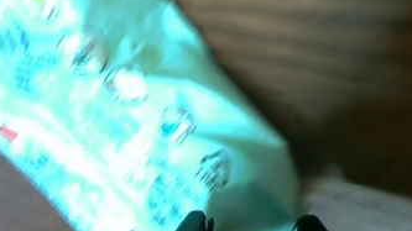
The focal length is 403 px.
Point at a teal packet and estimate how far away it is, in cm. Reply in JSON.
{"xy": [119, 101], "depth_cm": 10.4}
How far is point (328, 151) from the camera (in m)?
0.111
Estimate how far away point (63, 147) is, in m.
0.113
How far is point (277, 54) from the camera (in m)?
0.112
